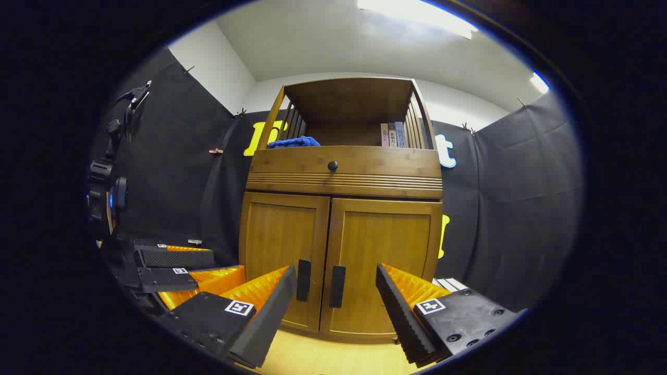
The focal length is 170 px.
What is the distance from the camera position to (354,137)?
86.2 centimetres

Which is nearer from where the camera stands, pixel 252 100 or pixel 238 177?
pixel 238 177

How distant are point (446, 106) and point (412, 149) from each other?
155.2cm

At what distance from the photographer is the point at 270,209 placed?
43.1cm

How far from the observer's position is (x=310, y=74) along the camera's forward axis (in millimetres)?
1649

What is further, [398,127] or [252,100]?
[252,100]

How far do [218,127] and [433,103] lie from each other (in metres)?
1.932

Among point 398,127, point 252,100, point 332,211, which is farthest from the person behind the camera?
point 252,100

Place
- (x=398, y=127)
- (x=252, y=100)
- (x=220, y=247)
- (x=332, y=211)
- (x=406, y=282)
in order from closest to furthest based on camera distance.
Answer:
(x=406, y=282) → (x=332, y=211) → (x=398, y=127) → (x=220, y=247) → (x=252, y=100)

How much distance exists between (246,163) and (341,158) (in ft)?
2.472

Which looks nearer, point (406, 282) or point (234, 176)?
point (406, 282)

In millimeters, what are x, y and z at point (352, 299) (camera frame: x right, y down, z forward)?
(45, 313, 343)

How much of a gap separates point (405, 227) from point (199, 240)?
1081 mm

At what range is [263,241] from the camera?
415mm

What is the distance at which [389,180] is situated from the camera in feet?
1.285

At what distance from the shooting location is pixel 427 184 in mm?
371

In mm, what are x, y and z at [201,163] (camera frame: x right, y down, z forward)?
(-818, -194, 777)

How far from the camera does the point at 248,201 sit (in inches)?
17.44

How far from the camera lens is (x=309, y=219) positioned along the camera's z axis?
40.8 centimetres

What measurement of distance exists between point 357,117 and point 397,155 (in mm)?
567

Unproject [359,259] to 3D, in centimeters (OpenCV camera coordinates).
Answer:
(5.8, 18.2, 36.5)

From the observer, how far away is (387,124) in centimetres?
68.7

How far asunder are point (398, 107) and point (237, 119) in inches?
45.52
